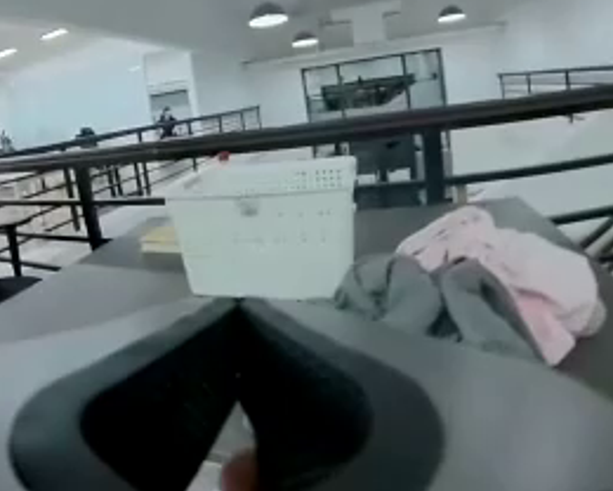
Can you tell if pixel (246, 237) is more than 1400 mm away from the camera?
No
Can you tell if pixel (368, 310) is more than 840 mm away from the camera?
No
Can you tell if pixel (246, 173) is more than 1100 mm away from the camera?
No
Can you tell if pixel (524, 298) is more than 260 mm away from the camera?
Yes
Can you tell if pixel (536, 263) is more than 180 mm away from the camera?
Yes
Can you tell if pixel (41, 20) is more than 860 mm away from the camera?
Yes
distance camera pixel (328, 279)
645 mm
Find the real distance, not the image one, between pixel (524, 298) and pixel (246, 173).
620 mm
